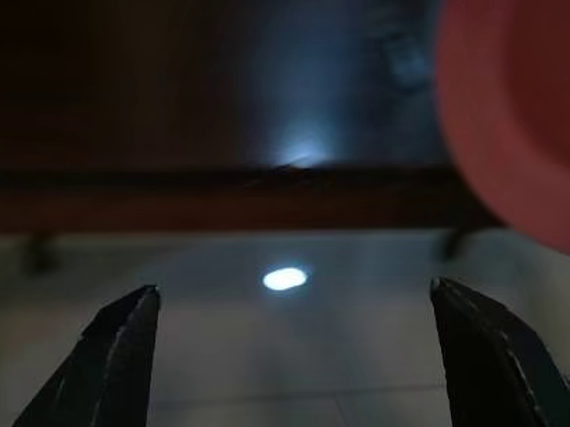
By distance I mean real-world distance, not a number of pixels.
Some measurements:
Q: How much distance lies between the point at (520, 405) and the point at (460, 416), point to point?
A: 2.0 centimetres
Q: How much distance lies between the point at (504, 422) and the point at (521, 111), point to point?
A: 33.1 centimetres
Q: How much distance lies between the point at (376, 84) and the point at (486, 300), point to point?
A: 41.3 centimetres
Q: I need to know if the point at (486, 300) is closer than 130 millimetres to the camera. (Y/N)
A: Y
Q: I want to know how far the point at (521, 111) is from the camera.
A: 37.5 centimetres
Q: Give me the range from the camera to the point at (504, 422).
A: 8.1 centimetres
